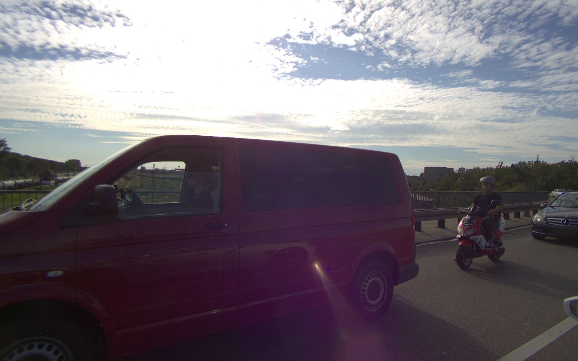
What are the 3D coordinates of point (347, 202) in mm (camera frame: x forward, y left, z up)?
(3214, -613, -200)

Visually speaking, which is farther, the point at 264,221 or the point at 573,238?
the point at 573,238

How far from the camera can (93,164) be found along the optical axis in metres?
2.05

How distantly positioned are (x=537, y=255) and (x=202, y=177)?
7371mm

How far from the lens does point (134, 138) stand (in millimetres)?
2485

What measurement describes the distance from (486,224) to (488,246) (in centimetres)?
47

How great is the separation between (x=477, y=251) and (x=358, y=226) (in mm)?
3925

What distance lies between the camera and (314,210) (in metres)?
2.94

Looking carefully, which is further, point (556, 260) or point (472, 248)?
point (556, 260)

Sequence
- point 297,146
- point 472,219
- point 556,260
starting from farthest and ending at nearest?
point 556,260, point 472,219, point 297,146

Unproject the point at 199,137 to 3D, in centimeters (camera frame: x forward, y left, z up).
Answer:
(253, 78, 37)

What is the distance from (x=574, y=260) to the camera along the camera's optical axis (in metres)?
6.15

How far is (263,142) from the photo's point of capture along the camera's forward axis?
2.85 m

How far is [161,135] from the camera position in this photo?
2390 mm

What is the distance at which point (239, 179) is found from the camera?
252 cm

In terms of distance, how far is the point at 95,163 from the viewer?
2101 mm

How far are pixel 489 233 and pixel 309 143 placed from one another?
15.9 ft

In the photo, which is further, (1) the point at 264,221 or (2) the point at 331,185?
(2) the point at 331,185

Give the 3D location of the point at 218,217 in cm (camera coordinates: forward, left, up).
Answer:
(243, 59, -28)

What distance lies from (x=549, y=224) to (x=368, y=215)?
7.88 m

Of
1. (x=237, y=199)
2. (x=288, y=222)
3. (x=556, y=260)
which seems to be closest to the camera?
(x=237, y=199)

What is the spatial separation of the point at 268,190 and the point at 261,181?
0.59ft

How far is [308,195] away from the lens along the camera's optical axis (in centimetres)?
389
